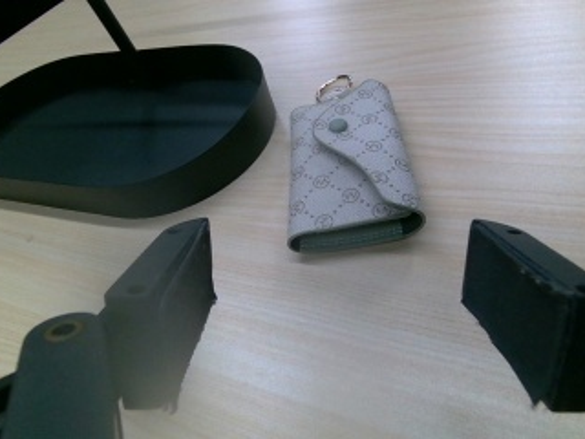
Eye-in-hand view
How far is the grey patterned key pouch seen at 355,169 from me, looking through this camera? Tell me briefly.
About 199mm.

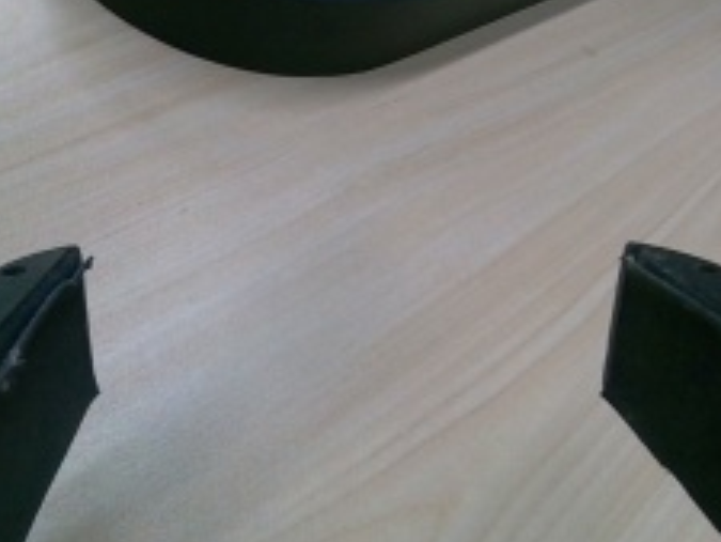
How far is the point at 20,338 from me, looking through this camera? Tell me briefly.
About 73mm.

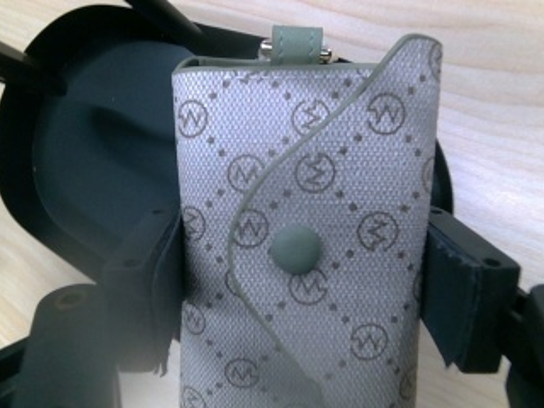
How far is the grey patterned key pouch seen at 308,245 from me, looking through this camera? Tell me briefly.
About 76mm.

